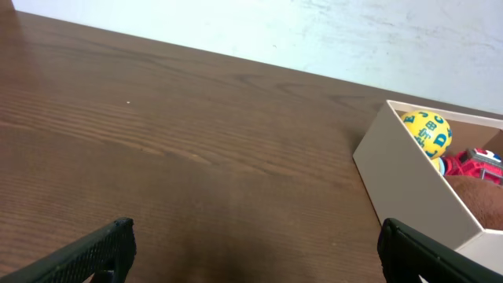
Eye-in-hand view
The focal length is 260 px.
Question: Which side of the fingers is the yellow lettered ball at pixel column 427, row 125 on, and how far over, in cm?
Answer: Right: 19.7 cm.

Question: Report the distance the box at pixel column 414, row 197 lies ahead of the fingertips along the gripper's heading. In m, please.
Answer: ~0.130 m.

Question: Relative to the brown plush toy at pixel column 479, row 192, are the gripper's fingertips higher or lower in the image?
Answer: Lower.

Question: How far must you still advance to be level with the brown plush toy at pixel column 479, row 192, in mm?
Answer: ~131 mm.

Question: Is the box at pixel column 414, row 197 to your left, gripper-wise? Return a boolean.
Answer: False

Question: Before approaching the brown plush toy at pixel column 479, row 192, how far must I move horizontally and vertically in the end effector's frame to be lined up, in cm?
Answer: Right: 22.3 cm; down: 8.2 cm.

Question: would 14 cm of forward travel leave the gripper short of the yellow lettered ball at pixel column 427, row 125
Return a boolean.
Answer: True

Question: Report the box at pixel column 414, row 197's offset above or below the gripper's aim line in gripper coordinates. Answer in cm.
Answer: Down: 8.7 cm.

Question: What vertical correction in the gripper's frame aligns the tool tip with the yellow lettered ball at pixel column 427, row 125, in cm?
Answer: Down: 3.7 cm.

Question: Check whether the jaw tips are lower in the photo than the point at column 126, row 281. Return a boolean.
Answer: False.

